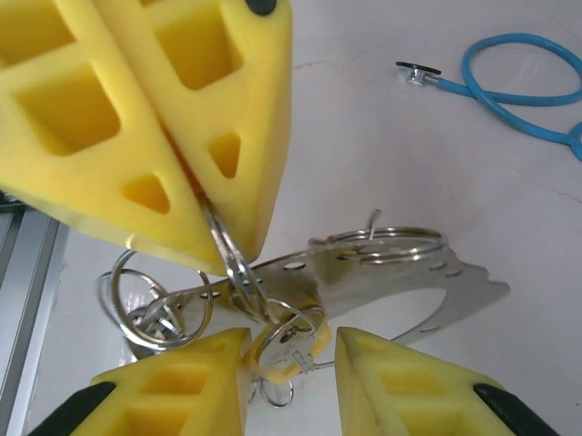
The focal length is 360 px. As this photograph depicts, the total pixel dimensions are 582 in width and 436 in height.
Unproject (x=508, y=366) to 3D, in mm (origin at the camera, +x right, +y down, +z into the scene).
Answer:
(137, 93, 221)

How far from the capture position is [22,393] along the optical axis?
0.699 ft

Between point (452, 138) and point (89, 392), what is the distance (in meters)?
0.338

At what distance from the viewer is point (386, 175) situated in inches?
11.90

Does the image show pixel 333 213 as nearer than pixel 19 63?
No

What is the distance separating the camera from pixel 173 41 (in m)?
0.053

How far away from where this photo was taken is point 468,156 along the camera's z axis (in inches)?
12.36

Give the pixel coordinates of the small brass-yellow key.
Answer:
(291,352)

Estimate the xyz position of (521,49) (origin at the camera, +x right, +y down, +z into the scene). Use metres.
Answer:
(0.264, -0.192, 0.401)

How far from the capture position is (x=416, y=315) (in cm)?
23.8

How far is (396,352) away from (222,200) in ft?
0.165

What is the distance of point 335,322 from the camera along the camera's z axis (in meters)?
0.235

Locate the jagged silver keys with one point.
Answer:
[391, 272]

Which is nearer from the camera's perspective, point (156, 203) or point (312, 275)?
point (156, 203)

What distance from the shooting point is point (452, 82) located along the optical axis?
1.167 ft

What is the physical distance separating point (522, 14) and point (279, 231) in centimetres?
43.1

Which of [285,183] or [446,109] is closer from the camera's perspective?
[285,183]

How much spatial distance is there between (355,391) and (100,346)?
0.211 meters

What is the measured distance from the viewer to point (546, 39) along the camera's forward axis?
40.1 cm
